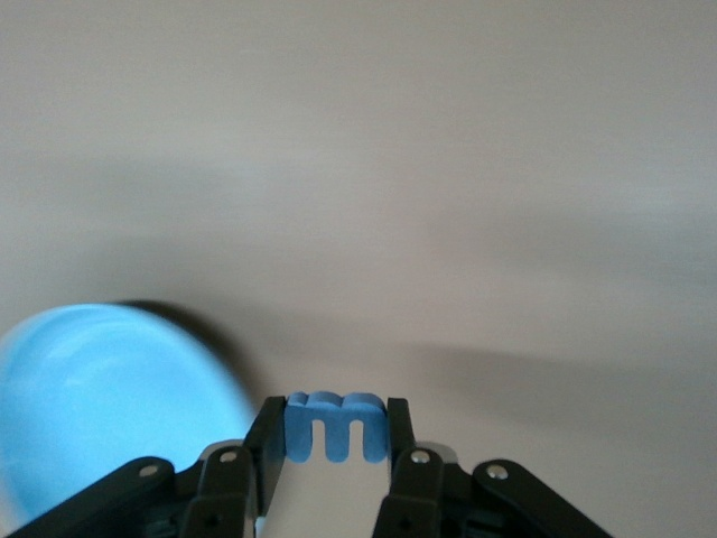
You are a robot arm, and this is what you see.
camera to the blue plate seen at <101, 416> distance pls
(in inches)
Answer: Looking through the camera, the blue plate seen at <101, 416> is about 11.6 in away.
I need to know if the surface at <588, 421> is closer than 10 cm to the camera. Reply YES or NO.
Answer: NO
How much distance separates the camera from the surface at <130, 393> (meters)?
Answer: The estimated depth of the surface at <130, 393> from the camera is 0.287 m.
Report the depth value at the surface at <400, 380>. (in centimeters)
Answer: Relative to the camera, the surface at <400, 380> sits at a depth of 25.3 cm.
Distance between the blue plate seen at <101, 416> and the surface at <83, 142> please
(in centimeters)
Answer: In the real scene, the blue plate seen at <101, 416> and the surface at <83, 142> are separated by 18.2 cm, point to point.
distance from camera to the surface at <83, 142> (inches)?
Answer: From the lens, the surface at <83, 142> is about 10.7 in away.
